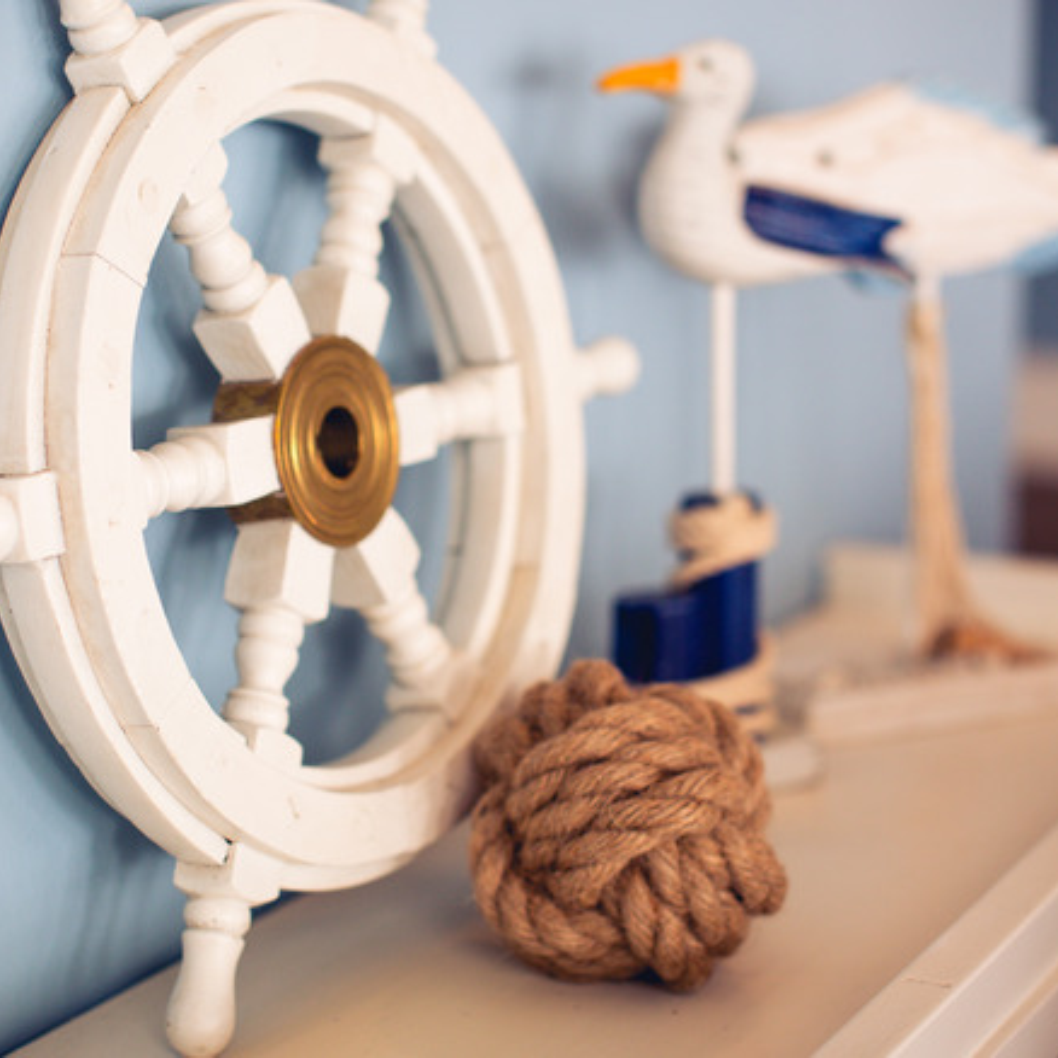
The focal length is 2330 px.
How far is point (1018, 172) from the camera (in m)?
1.001
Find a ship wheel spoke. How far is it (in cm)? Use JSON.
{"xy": [274, 626], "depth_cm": 73.3}
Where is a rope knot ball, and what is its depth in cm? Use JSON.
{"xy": [621, 829], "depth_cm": 71.2}
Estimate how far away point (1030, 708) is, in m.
1.004
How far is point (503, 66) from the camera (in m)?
0.894
